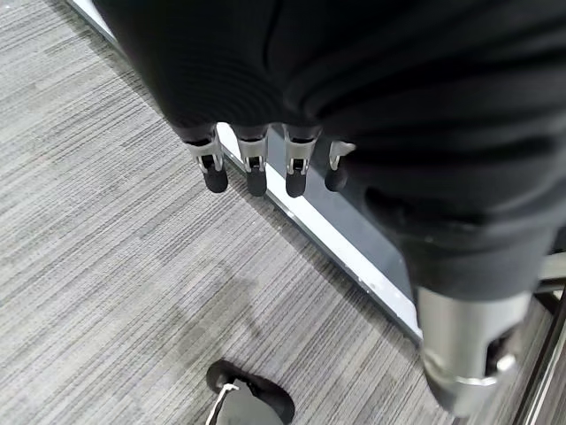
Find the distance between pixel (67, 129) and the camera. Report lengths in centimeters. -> 61.9 cm.
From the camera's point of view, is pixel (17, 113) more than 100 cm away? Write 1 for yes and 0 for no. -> 0
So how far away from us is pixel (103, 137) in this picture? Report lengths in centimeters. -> 63.2 cm.
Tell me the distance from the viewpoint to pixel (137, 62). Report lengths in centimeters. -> 6.5 cm.
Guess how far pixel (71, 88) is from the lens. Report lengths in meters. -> 0.646 m.
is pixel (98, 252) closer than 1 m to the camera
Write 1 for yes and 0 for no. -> 1
